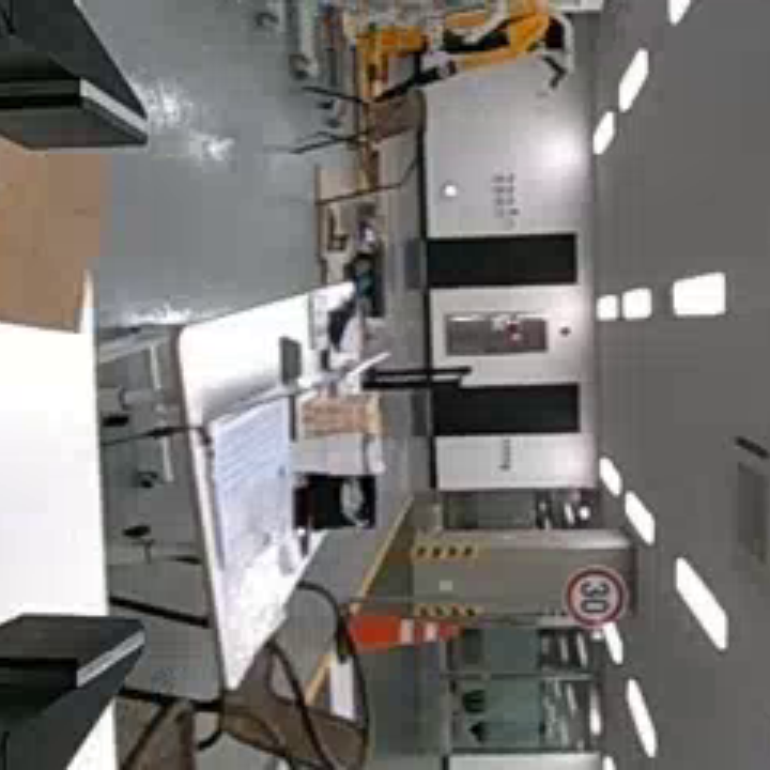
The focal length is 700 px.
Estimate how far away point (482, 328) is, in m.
9.458
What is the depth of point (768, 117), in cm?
394.6
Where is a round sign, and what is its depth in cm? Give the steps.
Position in the image: (598, 588)
Endpoints: (567, 611), (625, 582)
Apparent size = √((625 − 567)² + (611 − 582)²) = 65 px
True size ≈ 45.3 cm
Depth = focal length × true size ÷ apparent size = 700 × 45.3 ÷ 65 = 487.8 cm
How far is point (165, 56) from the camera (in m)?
2.559
